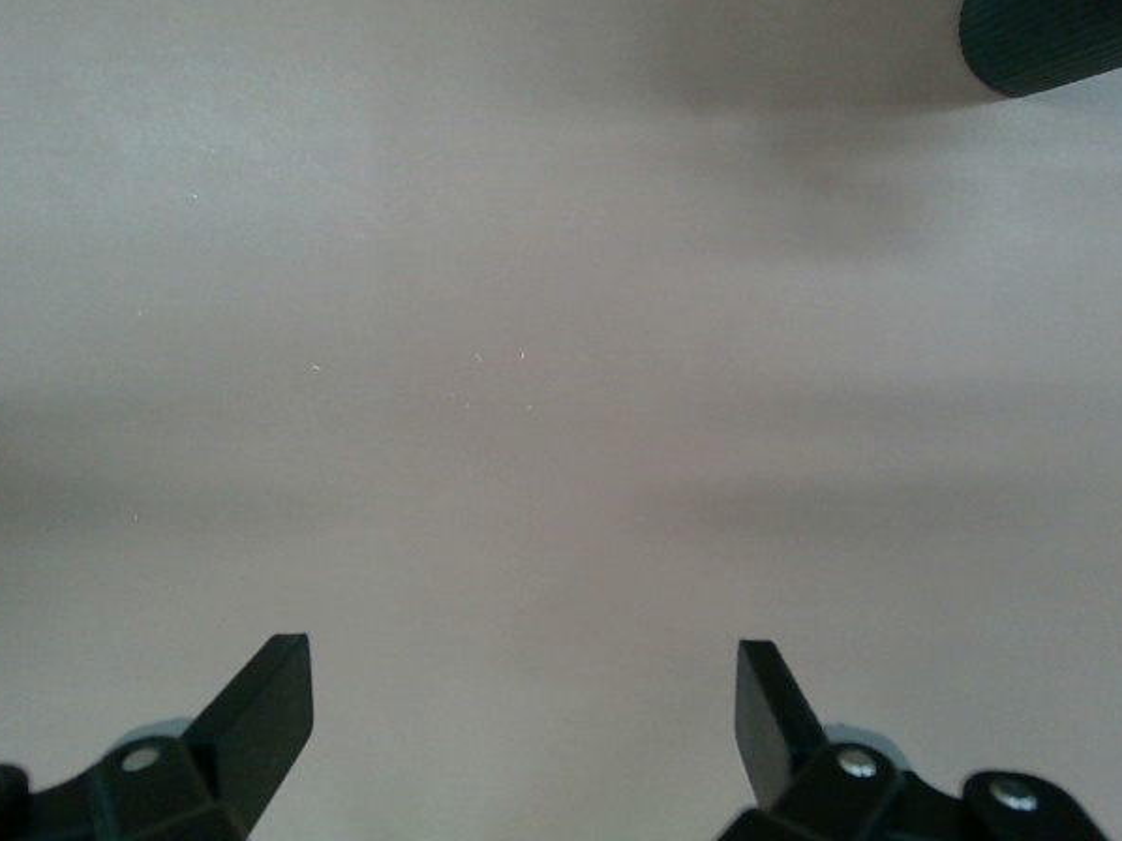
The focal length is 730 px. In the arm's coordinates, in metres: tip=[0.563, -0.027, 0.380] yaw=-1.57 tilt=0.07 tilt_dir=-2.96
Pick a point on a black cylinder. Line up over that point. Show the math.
Black cylinder: pixel (1072, 21)
Going straight down, the gripper lands at: (552, 381)
Gap right in the picture ≈ 0.279 m
Gap up in the picture ≈ 0.211 m
Picture right, in the arm's axes = (cos(yaw), sin(yaw)) = (cos(-1.57), sin(-1.57)) = (0.001, -1.000)
Picture up, in the arm's axes = (-sin(yaw), cos(yaw)) = (1.000, 0.001)
Move = gap right × picture right + gap up × picture up = 0.279 × (0.001, -1.000) + 0.211 × (1.000, 0.001) = (0.211, -0.279) m
New position = tip + move = (0.563, -0.027) + (0.211, -0.279) = (0.774, -0.306) m
Distance to move = √(0.211² + (-0.279)²) = 0.350 m
Lined up already (within 0.02 m)? 0.350 ≥ 0.02, so no
